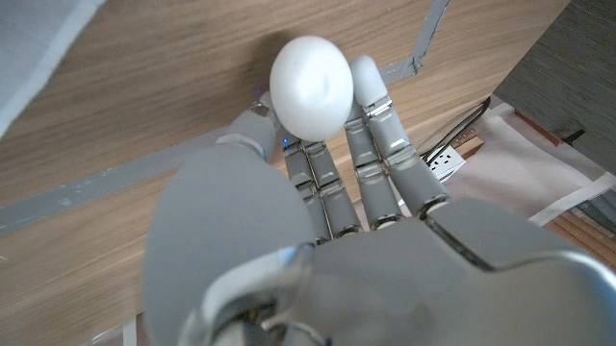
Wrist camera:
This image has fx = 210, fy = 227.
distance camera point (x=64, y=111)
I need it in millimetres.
That's 105 millimetres.

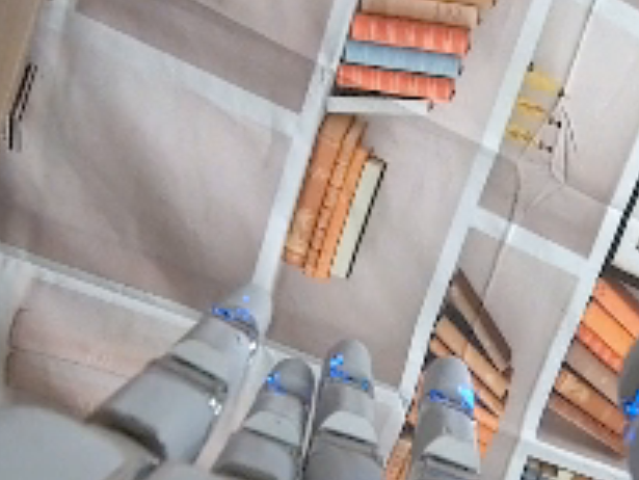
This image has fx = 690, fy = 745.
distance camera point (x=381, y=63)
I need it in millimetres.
That's 585 millimetres.

